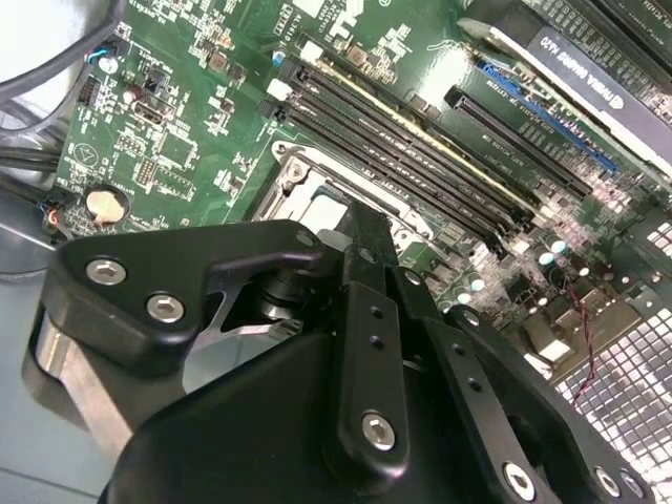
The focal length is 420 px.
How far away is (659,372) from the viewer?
0.277 metres

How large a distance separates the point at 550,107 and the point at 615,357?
0.190 meters

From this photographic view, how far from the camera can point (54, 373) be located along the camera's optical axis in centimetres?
7.5

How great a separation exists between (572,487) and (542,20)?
0.125 m

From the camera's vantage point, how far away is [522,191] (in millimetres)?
227

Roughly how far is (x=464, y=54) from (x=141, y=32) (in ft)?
0.490

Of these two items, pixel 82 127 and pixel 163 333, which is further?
pixel 82 127

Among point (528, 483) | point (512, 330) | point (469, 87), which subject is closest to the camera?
point (528, 483)

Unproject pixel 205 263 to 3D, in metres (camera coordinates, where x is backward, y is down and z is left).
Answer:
(-0.087, 0.003, 0.027)

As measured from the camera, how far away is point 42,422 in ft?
0.570

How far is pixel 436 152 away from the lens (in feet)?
0.705

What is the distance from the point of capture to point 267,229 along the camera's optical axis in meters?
0.110

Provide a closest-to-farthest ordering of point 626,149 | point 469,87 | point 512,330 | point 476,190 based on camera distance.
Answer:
point 626,149, point 469,87, point 476,190, point 512,330

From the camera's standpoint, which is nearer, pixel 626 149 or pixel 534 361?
pixel 626 149

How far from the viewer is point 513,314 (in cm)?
27.5

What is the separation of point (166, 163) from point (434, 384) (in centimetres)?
19.0

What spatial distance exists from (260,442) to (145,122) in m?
0.195

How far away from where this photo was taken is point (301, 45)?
0.627ft

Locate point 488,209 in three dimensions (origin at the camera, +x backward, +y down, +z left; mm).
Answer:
(-232, -22, -86)

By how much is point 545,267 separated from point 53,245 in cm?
29.5

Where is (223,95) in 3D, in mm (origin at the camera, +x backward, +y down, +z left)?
(-203, -76, 55)

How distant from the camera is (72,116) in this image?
0.209 m

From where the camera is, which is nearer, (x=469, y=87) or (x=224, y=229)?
(x=224, y=229)
